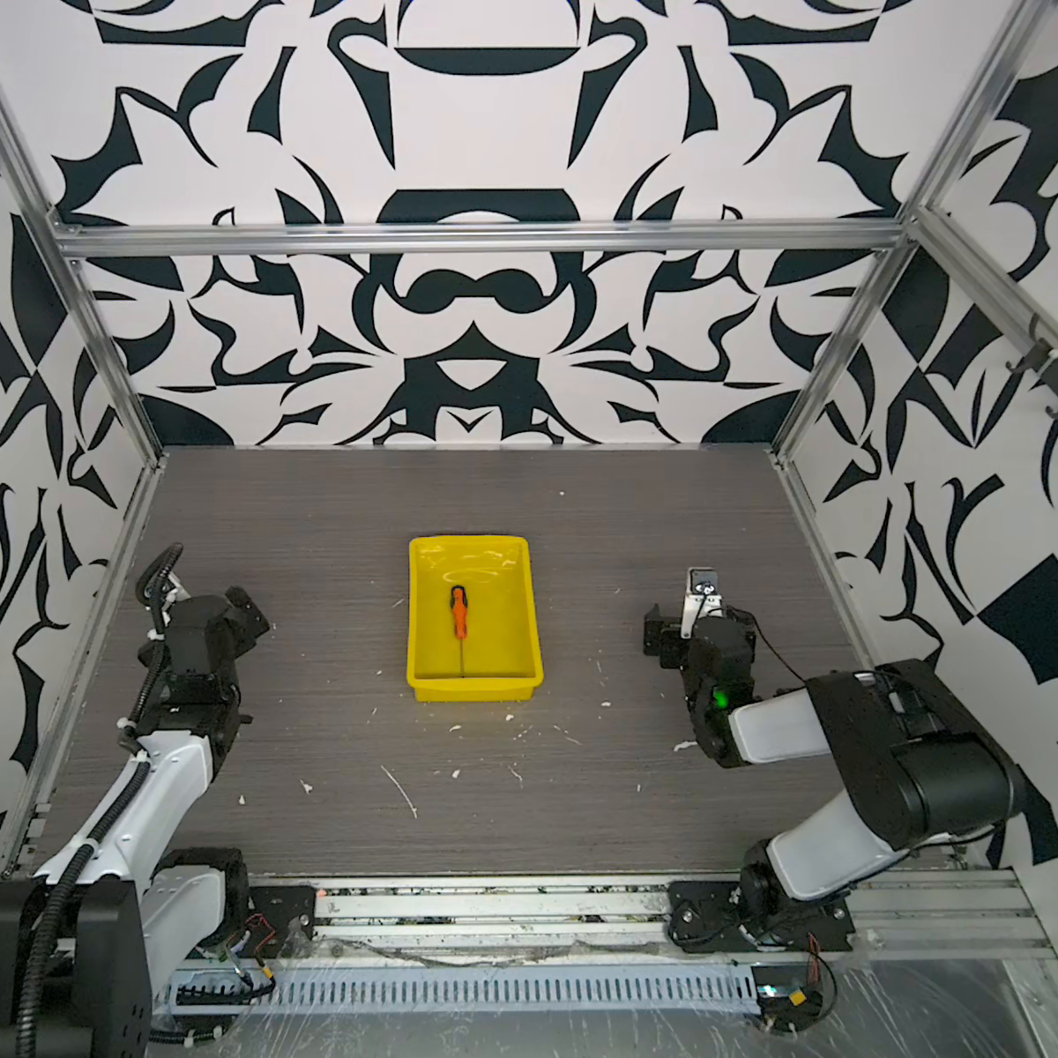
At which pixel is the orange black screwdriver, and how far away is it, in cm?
(458, 597), 100.1 cm
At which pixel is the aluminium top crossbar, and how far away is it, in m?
(233, 238), 0.955 m
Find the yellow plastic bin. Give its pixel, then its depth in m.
(501, 663), 0.967 m
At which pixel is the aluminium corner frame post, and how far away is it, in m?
(3, 120), 0.824 m
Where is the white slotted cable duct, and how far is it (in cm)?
(287, 990), 71.5 cm
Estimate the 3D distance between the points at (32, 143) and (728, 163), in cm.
91.7
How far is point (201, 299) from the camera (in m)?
1.05
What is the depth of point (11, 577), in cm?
89.0
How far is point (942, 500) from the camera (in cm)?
88.7
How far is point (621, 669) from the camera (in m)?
0.96
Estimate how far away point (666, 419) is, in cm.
124.2
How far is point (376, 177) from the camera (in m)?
0.90
